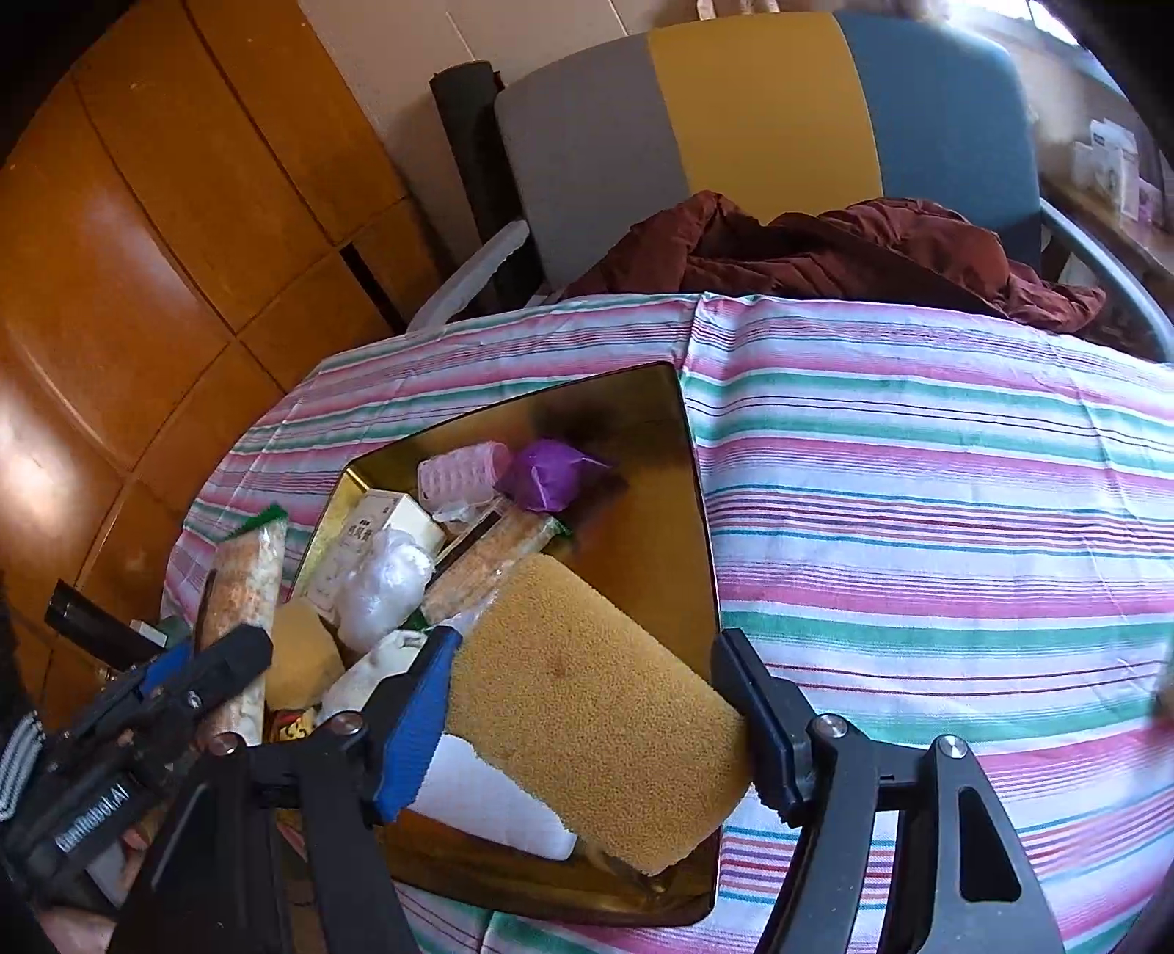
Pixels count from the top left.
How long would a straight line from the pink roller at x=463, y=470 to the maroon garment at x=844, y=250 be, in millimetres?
446 mm

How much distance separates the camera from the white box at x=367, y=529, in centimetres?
27 cm

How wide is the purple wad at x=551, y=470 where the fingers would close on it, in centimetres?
5 cm

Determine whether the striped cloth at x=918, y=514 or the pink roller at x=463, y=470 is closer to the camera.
The striped cloth

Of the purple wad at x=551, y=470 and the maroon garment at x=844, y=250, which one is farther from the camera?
The maroon garment

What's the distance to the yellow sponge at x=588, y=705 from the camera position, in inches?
4 in

